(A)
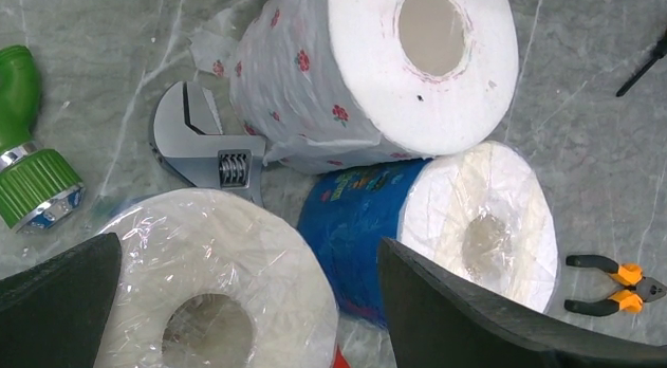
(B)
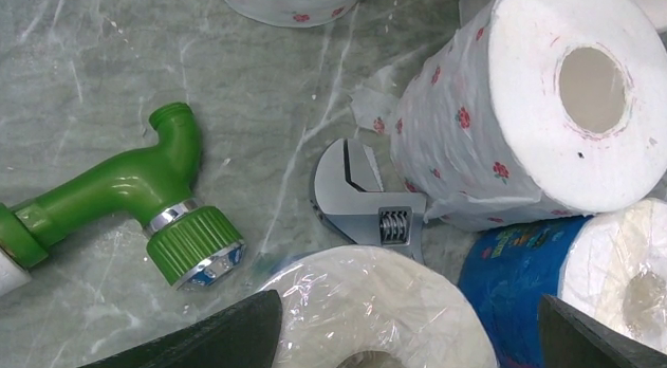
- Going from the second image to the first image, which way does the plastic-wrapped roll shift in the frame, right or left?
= left
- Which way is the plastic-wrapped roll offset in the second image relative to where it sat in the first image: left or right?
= right
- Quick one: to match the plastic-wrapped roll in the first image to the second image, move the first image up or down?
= down
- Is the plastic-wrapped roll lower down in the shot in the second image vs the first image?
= yes
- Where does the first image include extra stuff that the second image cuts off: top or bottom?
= bottom
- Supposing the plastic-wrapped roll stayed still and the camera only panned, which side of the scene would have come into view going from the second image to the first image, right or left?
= right
